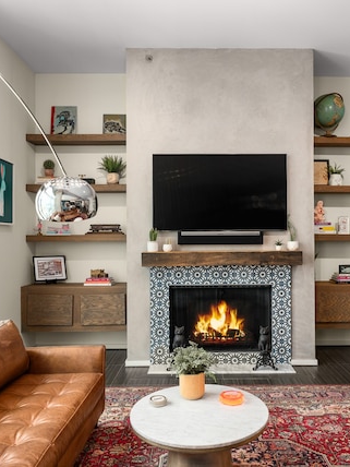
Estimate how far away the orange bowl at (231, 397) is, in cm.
221.1
